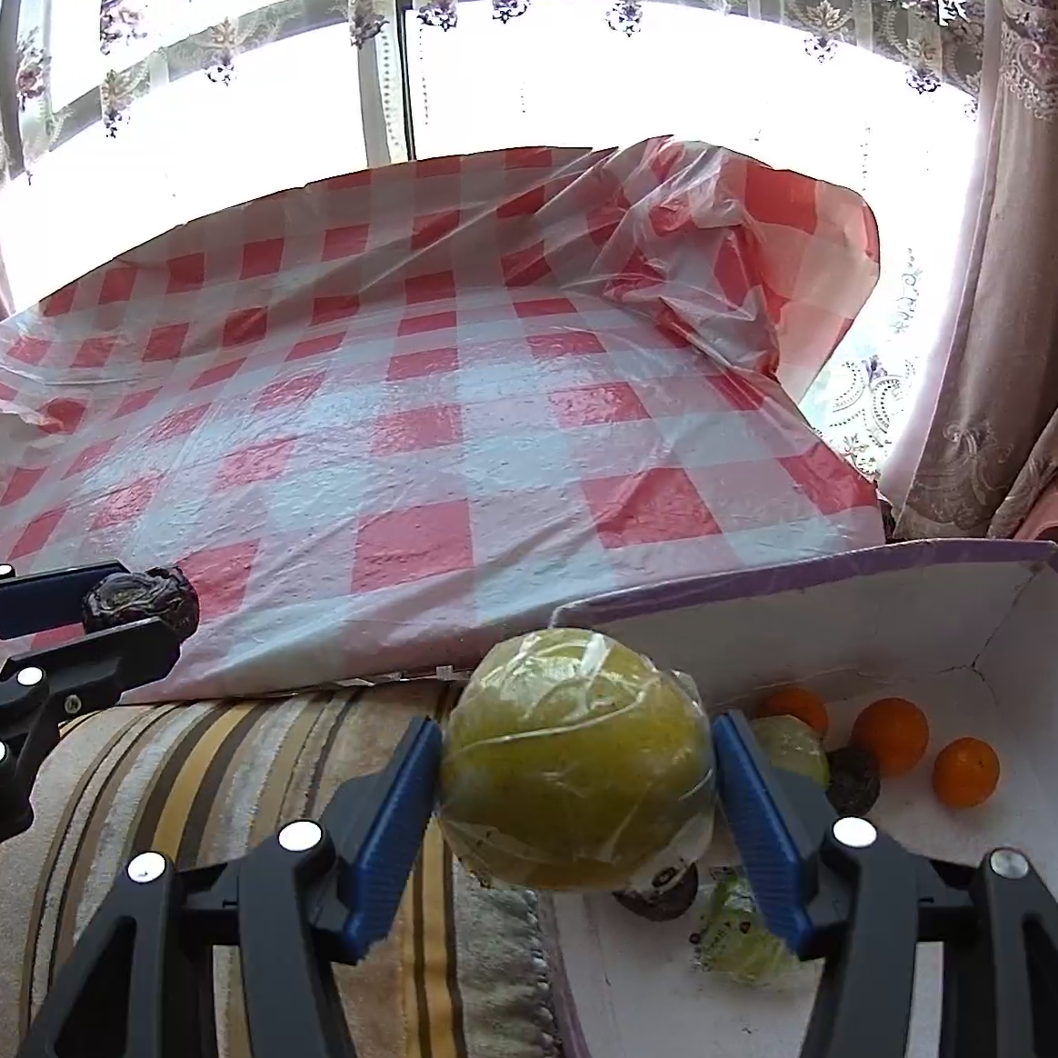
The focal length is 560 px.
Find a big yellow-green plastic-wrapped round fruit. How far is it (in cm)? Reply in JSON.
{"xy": [579, 753], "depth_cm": 9.5}
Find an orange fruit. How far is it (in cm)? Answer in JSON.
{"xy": [892, 729], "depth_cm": 25.7}
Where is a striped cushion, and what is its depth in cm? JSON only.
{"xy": [447, 1008], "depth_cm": 11.9}
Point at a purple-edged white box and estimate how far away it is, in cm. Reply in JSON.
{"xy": [998, 634], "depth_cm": 29.4}
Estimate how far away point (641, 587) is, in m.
0.220
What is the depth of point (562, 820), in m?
0.093
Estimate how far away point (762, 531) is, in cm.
25.3
